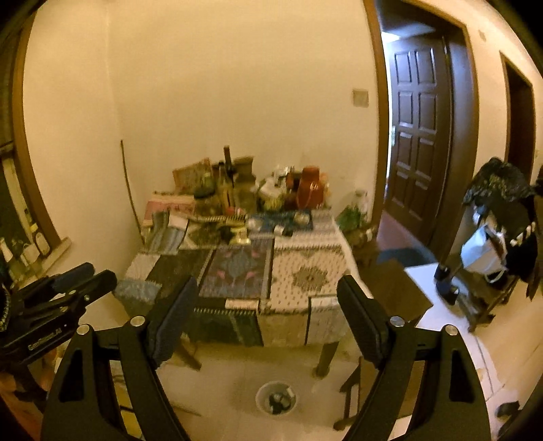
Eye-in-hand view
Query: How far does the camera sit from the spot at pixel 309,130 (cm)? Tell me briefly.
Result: Depth: 92.0 centimeters.
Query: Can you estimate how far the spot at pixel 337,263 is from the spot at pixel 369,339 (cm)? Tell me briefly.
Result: About 52.3 centimeters apart.
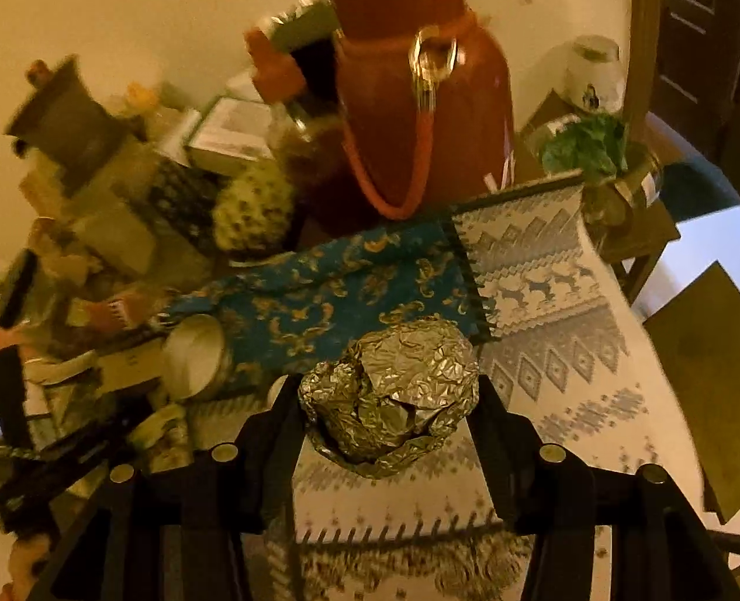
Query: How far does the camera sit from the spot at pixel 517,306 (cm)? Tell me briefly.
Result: Depth: 20.3 centimeters.
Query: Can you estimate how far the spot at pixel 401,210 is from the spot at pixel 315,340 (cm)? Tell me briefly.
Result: About 10.2 centimeters apart.
